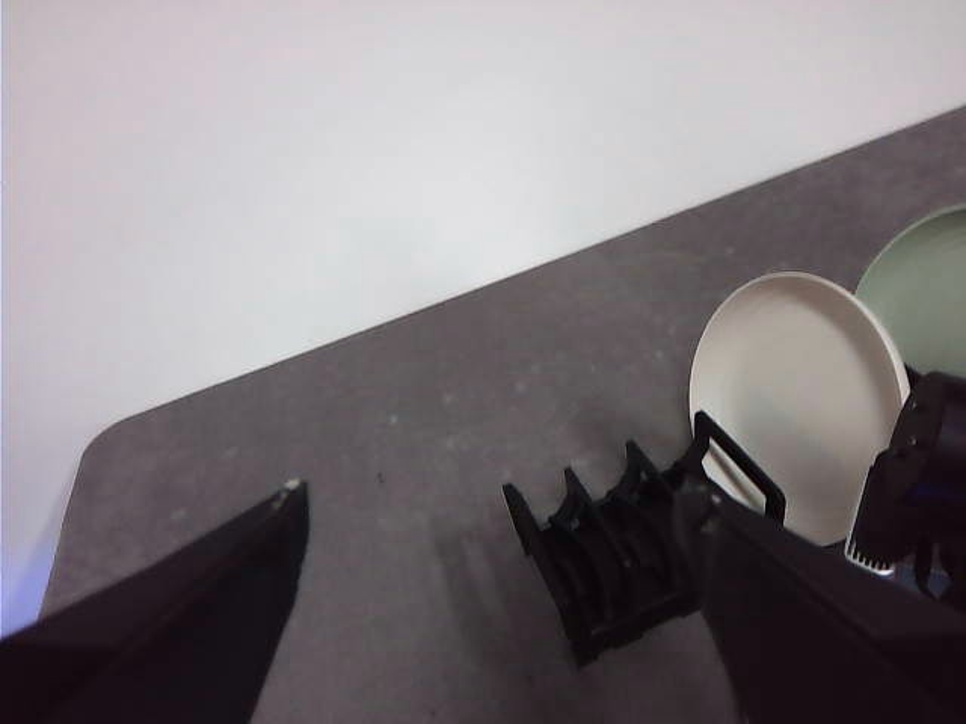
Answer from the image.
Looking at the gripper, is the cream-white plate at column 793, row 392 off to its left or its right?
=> Right.
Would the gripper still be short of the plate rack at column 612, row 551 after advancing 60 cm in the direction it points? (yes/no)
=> No.
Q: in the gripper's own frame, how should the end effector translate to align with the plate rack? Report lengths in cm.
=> Right 9.1 cm and down 25.1 cm.
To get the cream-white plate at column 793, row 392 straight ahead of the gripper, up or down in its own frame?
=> Down.
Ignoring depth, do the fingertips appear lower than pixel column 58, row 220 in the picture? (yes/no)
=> Yes.
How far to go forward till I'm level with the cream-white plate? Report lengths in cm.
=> 35.9 cm.
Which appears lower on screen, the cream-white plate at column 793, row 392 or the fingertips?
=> The fingertips.
